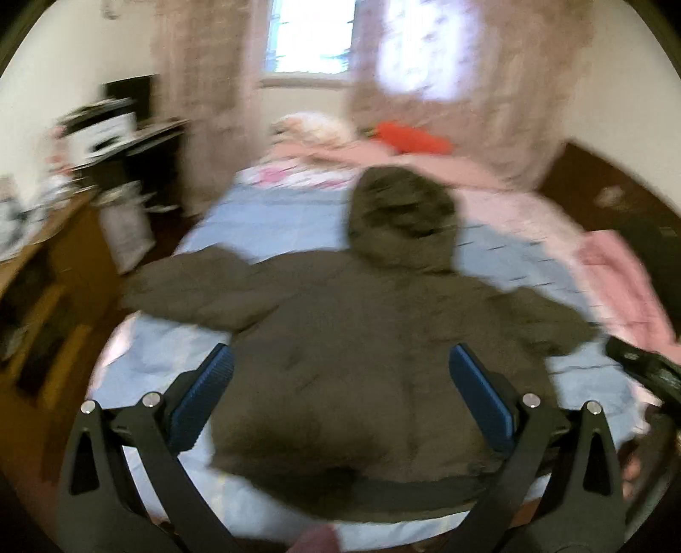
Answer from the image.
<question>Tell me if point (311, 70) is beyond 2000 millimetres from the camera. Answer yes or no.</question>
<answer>no</answer>
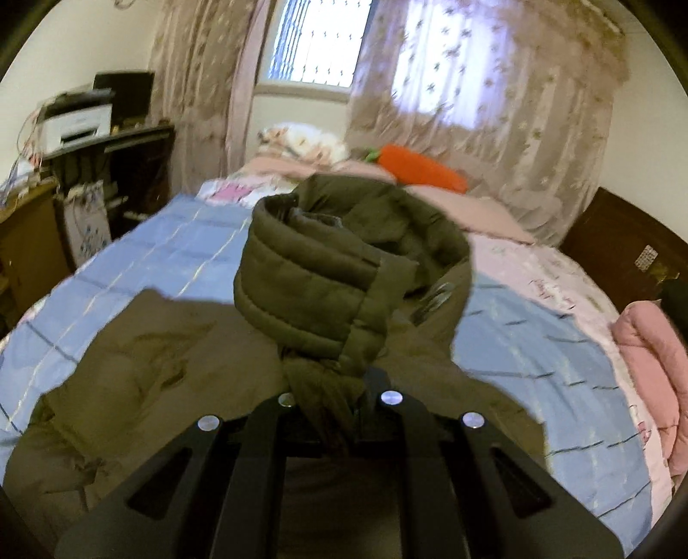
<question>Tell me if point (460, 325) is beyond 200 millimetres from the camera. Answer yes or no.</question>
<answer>yes</answer>
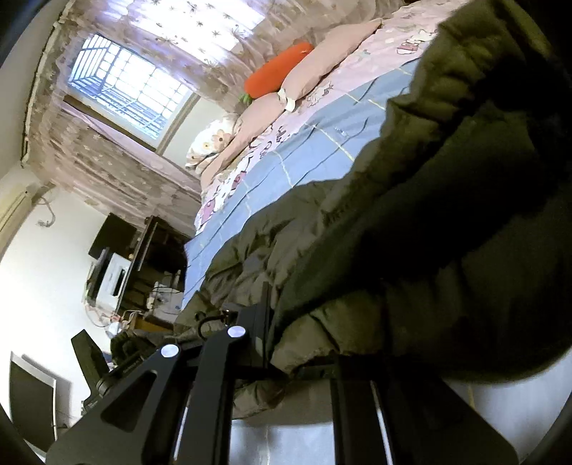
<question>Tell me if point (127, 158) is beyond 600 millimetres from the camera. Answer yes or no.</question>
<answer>yes</answer>
